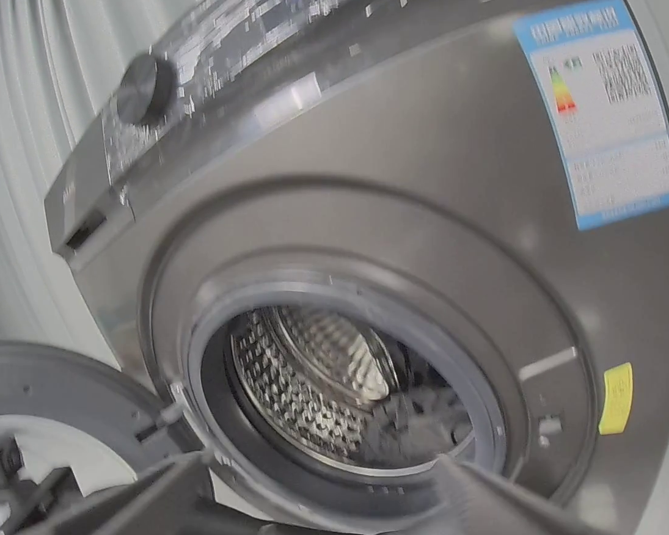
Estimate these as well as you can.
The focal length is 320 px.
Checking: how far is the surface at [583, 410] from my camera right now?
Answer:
About 0.174 m
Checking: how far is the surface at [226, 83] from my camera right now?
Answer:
About 0.183 m
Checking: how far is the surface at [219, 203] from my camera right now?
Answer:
About 0.230 m
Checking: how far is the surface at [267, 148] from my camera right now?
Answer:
About 0.196 m
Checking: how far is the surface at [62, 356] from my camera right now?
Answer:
About 0.277 m
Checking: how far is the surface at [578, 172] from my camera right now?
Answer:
About 0.139 m
